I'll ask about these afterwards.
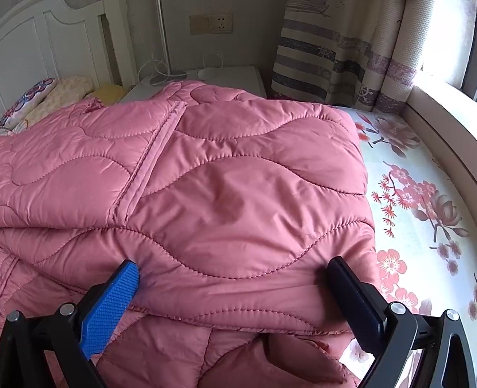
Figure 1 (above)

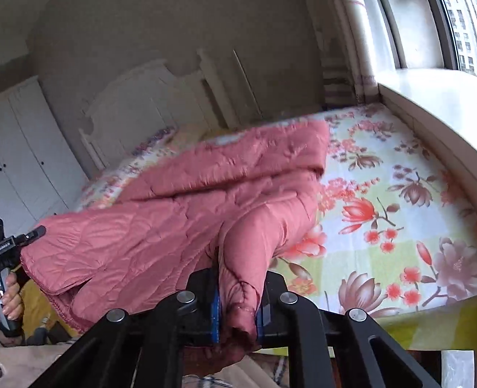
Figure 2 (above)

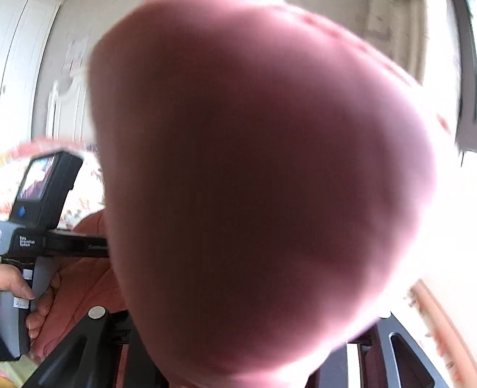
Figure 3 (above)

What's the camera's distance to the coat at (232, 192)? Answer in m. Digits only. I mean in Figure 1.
0.121
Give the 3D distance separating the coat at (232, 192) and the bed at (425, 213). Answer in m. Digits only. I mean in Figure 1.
0.189
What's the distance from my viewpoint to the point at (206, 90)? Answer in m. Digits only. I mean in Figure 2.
1.316
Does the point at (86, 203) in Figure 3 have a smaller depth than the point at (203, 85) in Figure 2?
yep
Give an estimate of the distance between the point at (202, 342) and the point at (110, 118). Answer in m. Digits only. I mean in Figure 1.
0.179
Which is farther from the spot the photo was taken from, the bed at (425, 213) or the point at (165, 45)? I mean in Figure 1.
point at (165, 45)
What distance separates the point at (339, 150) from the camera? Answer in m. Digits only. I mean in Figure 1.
0.145
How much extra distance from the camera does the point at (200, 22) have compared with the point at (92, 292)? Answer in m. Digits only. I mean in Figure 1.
0.628
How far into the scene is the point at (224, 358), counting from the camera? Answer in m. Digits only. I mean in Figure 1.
0.080
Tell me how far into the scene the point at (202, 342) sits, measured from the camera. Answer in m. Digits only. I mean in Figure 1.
0.085
